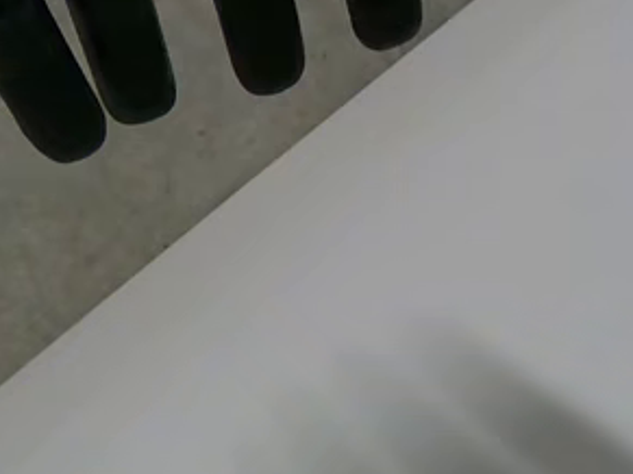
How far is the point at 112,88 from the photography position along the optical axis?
5.96 inches

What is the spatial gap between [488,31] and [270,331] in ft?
0.94

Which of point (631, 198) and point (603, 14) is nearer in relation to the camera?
point (631, 198)

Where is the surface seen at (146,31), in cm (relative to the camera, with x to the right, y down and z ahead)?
(-2.8, -3.4, 14.6)

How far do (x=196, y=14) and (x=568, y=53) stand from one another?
280mm

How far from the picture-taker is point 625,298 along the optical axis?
24.8 cm

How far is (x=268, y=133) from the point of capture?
2.108 ft

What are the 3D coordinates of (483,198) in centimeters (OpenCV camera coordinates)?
(7.2, -1.6, 36.3)

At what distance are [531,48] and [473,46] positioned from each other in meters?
0.09

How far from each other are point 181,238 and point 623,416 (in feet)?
1.50

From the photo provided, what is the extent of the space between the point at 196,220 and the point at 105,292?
8.4 cm

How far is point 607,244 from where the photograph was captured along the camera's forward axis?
0.28 metres

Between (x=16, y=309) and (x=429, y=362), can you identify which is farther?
(x=16, y=309)

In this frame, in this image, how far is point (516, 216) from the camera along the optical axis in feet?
1.09

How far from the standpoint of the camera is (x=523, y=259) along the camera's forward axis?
303 mm

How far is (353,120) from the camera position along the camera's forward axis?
59.5 cm

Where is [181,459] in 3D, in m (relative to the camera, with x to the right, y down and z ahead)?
(-0.054, 0.091, 0.347)

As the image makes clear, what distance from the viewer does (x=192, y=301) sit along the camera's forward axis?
497mm

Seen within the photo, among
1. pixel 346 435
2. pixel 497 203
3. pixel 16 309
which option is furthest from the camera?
pixel 16 309

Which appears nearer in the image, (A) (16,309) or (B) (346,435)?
(B) (346,435)

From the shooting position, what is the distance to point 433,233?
0.36m

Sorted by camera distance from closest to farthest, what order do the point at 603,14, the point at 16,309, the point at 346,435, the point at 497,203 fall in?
1. the point at 346,435
2. the point at 497,203
3. the point at 603,14
4. the point at 16,309

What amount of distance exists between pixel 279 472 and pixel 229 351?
118mm
